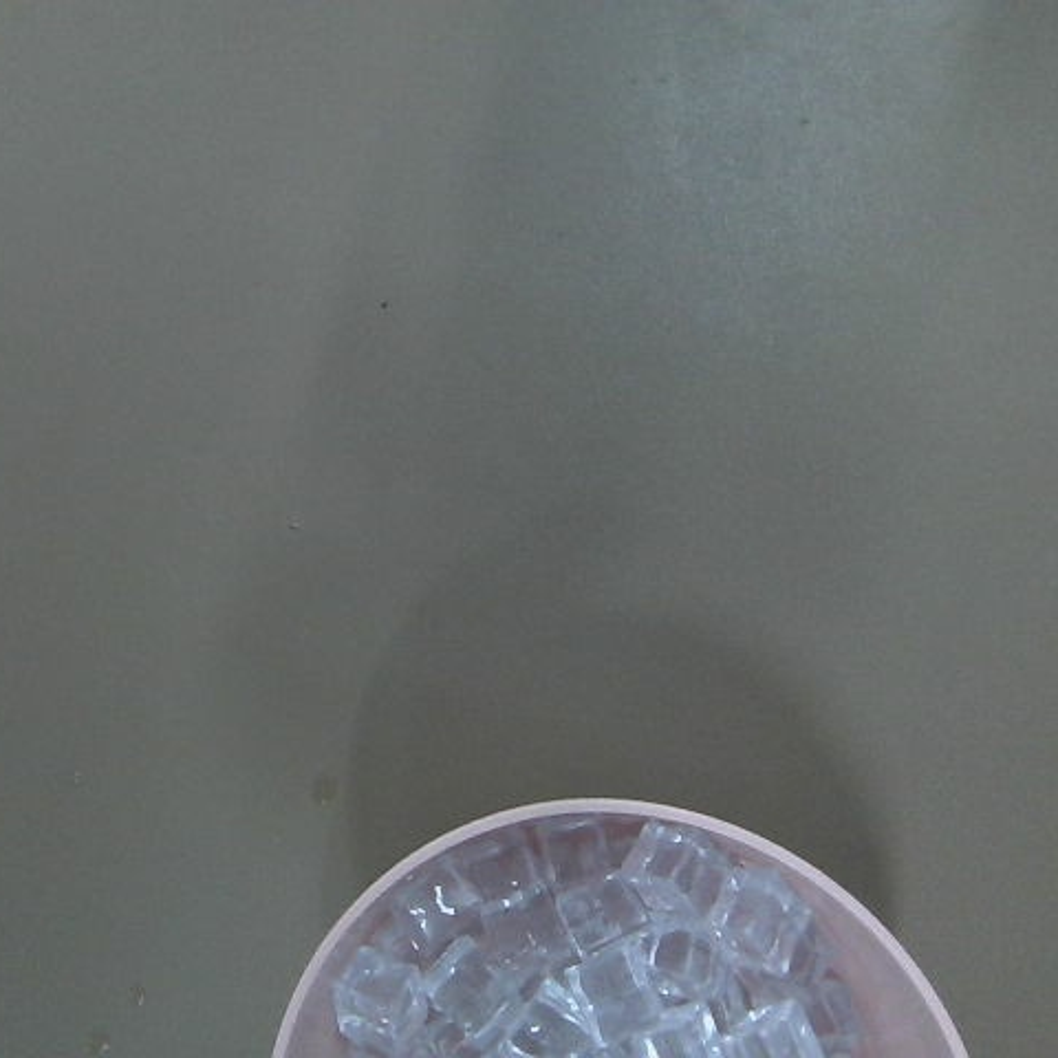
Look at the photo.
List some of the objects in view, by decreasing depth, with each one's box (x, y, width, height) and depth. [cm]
- clear ice cube: [452, 831, 92, 73], 33.6 cm
- clear ice cube: [533, 816, 89, 70], 33.2 cm
- clear ice cube: [379, 864, 99, 101], 33.1 cm
- clear ice cube: [333, 948, 92, 108], 32.9 cm
- clear ice cube: [423, 937, 95, 103], 32.8 cm
- clear ice cube: [483, 890, 90, 91], 32.7 cm
- clear ice cube: [555, 875, 93, 82], 32.5 cm
- clear ice cube: [622, 820, 110, 97], 32.1 cm
- clear ice cube: [633, 924, 97, 77], 32.0 cm
- clear ice cube: [566, 941, 95, 102], 31.9 cm
- clear ice cube: [802, 979, 58, 79], 31.7 cm
- clear ice cube: [712, 866, 101, 110], 31.4 cm
- pink bowl: [273, 800, 692, 258], 29.1 cm

